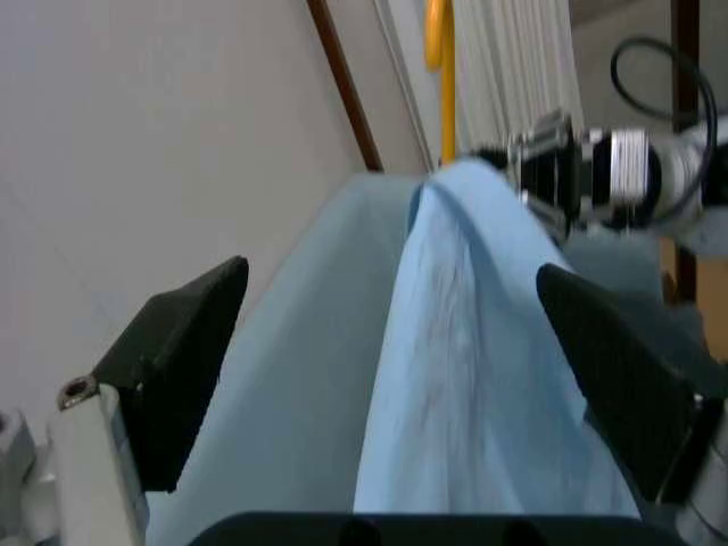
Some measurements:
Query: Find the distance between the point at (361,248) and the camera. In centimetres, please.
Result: 99.5 centimetres
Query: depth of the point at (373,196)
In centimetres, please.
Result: 106.1 centimetres
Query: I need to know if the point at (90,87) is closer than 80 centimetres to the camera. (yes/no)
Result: yes
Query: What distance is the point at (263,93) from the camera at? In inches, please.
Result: 33.7 inches
